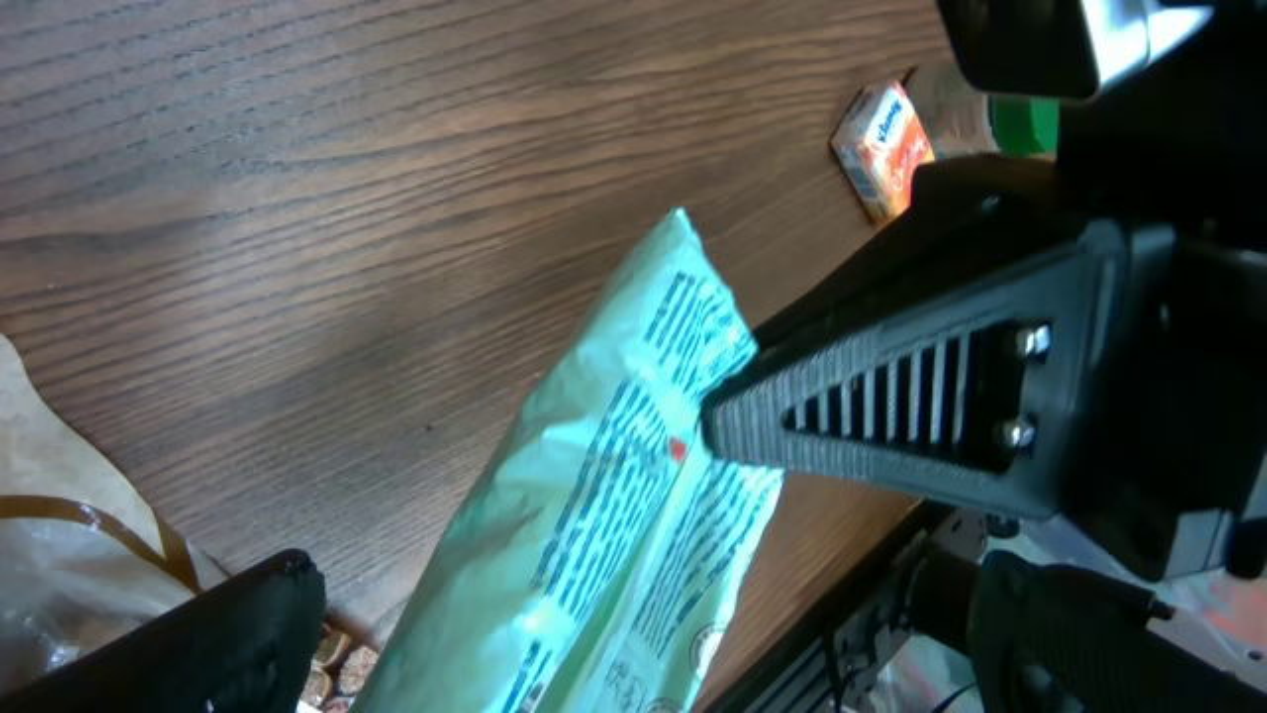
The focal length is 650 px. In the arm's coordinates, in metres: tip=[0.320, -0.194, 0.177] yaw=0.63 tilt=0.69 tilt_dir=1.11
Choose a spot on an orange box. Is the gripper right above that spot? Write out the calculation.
Orange box: pixel (881, 145)
Where the gripper would land: (606, 570)
Gap right in the picture ≈ 0.293 m
Gap up in the picture ≈ 0.115 m
Picture right, in the arm's axes = (cos(yaw), sin(yaw)) = (cos(0.63), sin(0.63)) = (0.808, 0.589)
Picture up, in the arm's axes = (-sin(yaw), cos(yaw)) = (-0.589, 0.808)
Move = gap right × picture right + gap up × picture up = 0.293 × (0.808, 0.589) + 0.115 × (-0.589, 0.808) = (0.169, 0.265) m
Target = tip + move = (0.320, -0.194) + (0.169, 0.265) = (0.489, 0.071) m
Length of the move = √(0.169² + 0.265²) = 0.314 m
Lined up (within 0.02 m)? 0.314 ≥ 0.02, so no
